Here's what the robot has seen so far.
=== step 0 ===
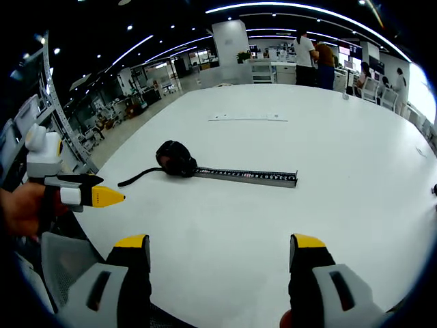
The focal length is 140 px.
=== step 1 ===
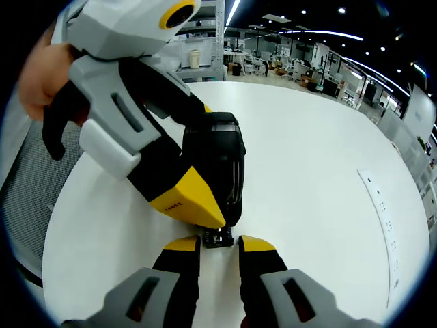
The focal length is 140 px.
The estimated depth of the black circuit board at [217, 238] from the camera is 115 millimeters.
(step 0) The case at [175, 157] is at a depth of 304 millimeters.
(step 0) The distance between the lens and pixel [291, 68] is 2228 millimeters.
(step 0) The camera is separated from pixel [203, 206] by 278 millimeters.
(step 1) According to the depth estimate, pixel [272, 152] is 207 millimeters from the camera.
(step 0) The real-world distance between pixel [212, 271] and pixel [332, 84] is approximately 3258 millimeters.
